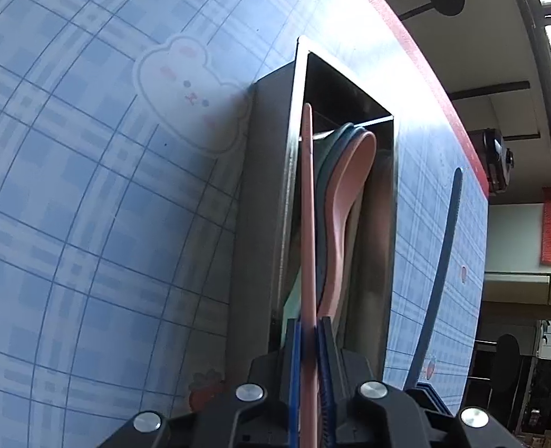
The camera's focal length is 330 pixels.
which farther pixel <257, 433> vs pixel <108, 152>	pixel <108, 152>
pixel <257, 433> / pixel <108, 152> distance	121 mm
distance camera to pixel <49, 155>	108 mm
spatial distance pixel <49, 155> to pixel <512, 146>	1766 mm
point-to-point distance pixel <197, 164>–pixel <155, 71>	53 mm
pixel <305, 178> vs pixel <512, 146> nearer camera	pixel <305, 178>
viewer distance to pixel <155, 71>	139 mm
